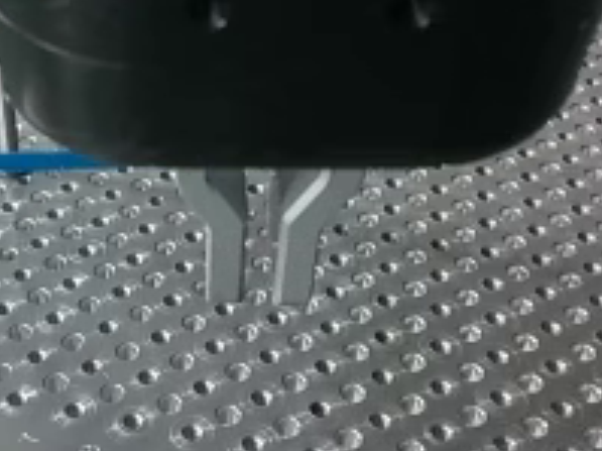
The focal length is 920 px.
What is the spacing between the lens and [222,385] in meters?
0.315

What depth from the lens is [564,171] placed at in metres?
0.443

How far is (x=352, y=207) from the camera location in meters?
0.404

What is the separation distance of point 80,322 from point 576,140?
0.864 feet

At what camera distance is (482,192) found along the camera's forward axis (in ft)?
1.388

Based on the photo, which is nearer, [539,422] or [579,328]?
[539,422]

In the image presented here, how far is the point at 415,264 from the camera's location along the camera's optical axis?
376mm

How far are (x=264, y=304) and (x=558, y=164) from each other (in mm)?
176

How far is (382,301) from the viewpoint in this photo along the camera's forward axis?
1.185 ft

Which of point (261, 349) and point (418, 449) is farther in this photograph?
point (261, 349)

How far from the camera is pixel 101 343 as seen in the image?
32.3 cm

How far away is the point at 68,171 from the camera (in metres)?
0.399

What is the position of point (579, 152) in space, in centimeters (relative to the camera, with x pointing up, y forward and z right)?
(3.5, 45.8, 13.1)

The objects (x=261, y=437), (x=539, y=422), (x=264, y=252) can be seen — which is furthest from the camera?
(x=264, y=252)

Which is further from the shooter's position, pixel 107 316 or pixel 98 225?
pixel 98 225

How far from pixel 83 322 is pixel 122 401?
0.040m

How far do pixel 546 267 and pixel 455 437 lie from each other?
0.102 meters

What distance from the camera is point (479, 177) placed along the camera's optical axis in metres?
0.431

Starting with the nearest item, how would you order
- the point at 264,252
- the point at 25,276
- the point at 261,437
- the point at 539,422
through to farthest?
the point at 261,437 → the point at 539,422 → the point at 25,276 → the point at 264,252

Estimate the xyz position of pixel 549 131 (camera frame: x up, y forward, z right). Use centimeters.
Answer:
(4.6, 46.9, 12.0)

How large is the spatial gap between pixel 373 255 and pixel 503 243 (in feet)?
0.185

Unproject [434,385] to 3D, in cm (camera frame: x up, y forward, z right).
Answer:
(-5.6, 33.0, 4.6)

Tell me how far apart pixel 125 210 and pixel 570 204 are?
0.195 m
